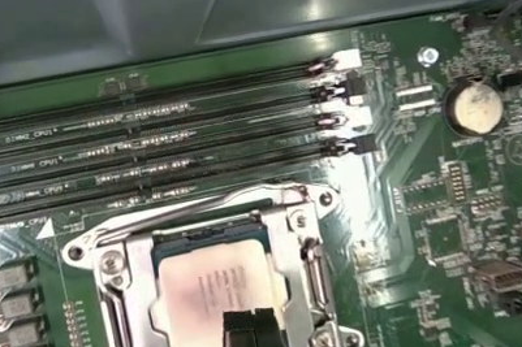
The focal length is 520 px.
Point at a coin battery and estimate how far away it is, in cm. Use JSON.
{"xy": [471, 105], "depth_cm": 19.9}
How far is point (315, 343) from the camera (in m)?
0.19
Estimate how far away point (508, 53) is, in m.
0.21
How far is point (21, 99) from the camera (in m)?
0.18
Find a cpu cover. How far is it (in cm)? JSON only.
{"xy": [117, 315], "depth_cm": 18.2}
